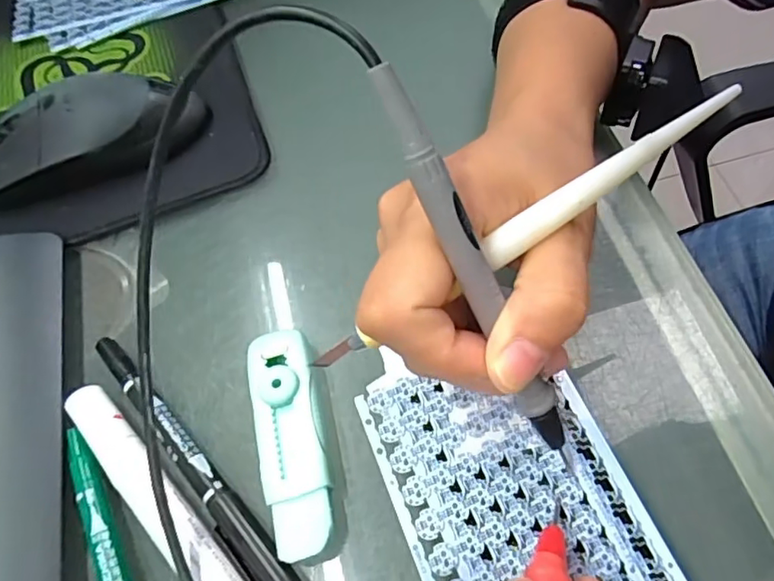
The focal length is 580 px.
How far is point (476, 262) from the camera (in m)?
0.163
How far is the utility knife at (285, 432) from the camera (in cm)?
22.2
